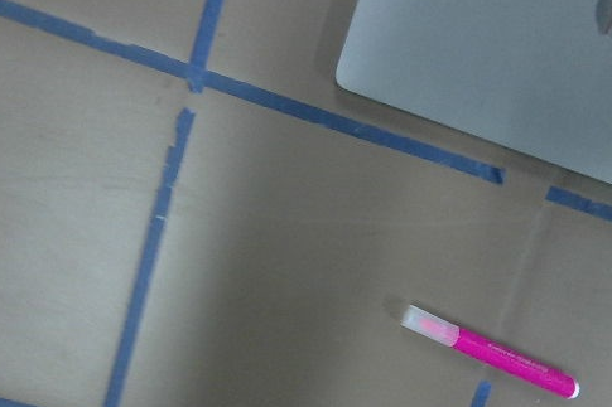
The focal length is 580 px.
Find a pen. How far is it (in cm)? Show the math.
Position in the image: (490, 353)
Opposite edges: (403, 314), (578, 391)
Size in the image = sqrt((578 - 403)^2 + (391 - 314)^2) = 191 px
True size: about 14.8 cm
Depth = focal length * true size / size in the image = 580 * 14.8 / 191 = 44.9 cm
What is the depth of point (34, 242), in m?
0.409
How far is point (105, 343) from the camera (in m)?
0.427
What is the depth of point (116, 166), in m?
0.404
